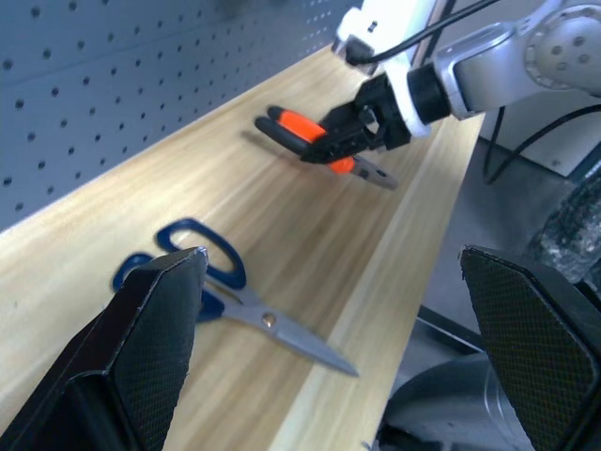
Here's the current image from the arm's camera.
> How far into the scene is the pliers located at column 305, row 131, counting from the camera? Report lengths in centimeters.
37.9 cm
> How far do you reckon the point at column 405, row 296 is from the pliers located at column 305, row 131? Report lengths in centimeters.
18.9 cm
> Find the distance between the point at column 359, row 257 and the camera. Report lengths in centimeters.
34.0 cm
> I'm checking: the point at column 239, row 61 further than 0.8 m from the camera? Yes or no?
no
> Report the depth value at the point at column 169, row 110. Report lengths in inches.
14.3 in
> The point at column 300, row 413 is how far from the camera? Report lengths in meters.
0.241 m
